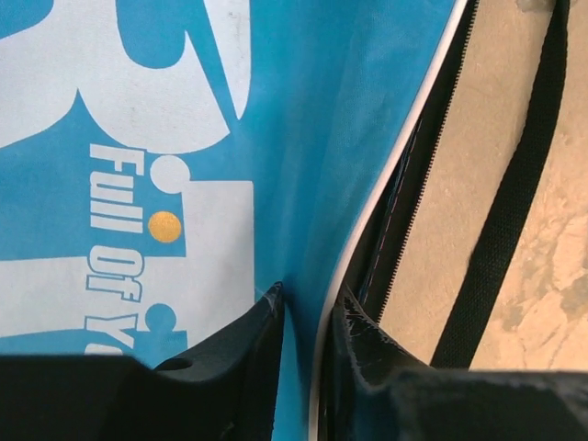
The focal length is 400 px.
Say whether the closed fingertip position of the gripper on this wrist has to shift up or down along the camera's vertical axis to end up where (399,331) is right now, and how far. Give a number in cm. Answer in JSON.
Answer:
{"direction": "down", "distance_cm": 3.1}

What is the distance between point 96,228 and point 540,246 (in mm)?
217

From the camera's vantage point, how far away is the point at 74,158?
0.155m

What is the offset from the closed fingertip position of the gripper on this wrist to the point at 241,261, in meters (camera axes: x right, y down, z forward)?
(-0.029, -0.009, 0.021)

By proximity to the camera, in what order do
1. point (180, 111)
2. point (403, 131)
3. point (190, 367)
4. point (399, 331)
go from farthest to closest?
point (399, 331)
point (180, 111)
point (403, 131)
point (190, 367)

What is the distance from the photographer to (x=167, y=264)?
166 mm

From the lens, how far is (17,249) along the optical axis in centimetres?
16.0

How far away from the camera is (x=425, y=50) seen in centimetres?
13.3

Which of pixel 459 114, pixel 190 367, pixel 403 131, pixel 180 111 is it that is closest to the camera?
pixel 190 367

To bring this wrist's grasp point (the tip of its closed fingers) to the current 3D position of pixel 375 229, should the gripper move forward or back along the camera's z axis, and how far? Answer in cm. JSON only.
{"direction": "forward", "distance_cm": 3.9}

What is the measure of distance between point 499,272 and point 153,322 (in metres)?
0.173

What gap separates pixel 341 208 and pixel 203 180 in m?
0.059

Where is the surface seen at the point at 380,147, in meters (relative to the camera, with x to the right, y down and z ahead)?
(0.031, -0.026, 0.136)

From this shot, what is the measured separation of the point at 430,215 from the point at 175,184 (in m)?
0.117

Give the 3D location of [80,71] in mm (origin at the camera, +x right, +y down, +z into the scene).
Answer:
(-75, -53, 148)

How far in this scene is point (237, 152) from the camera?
16.0 centimetres

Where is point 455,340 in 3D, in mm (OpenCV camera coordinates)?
(89, 66, 208)

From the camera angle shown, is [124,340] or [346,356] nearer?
[346,356]

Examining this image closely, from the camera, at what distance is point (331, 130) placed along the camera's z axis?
14.8 centimetres

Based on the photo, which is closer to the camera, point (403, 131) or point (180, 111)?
point (403, 131)

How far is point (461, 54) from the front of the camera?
0.174m

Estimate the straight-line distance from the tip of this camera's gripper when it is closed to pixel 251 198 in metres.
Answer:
0.046

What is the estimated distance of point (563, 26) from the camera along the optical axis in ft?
0.586

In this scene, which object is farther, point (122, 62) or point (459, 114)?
point (459, 114)

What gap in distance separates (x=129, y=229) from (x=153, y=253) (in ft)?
0.043

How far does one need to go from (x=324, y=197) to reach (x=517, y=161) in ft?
0.373

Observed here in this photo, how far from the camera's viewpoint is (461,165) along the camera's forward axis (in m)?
0.186
